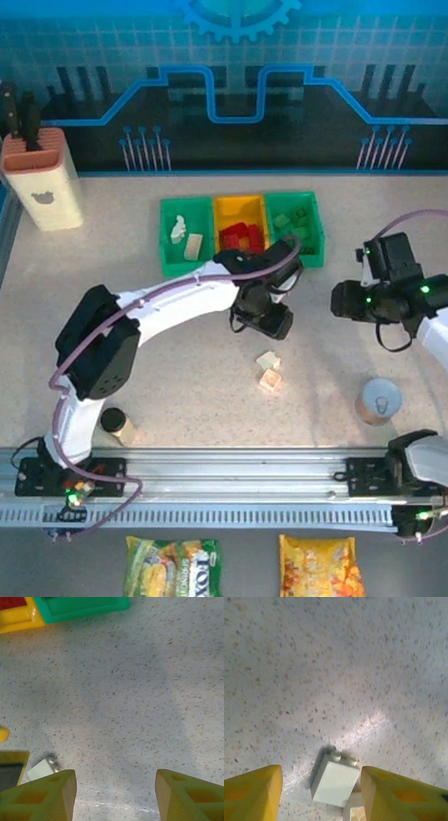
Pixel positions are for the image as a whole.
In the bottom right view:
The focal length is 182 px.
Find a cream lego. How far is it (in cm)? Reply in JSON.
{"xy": [333, 784], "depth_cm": 15.5}
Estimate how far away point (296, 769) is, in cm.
16.3
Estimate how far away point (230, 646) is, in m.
0.14
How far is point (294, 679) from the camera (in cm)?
14.7
